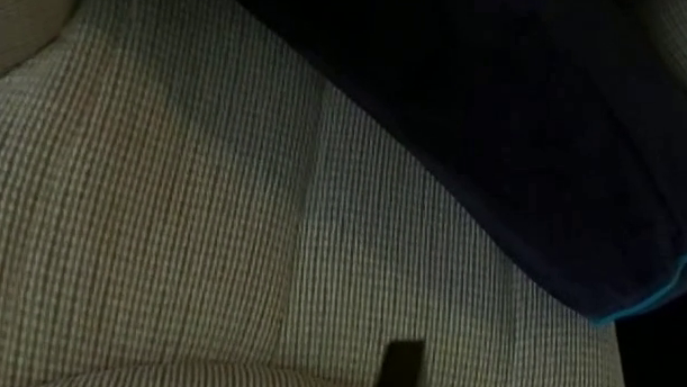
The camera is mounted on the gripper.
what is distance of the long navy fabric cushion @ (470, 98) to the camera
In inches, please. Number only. 21.3
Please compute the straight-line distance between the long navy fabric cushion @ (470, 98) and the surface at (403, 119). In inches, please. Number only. 1.9
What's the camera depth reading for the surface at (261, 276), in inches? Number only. 23.0
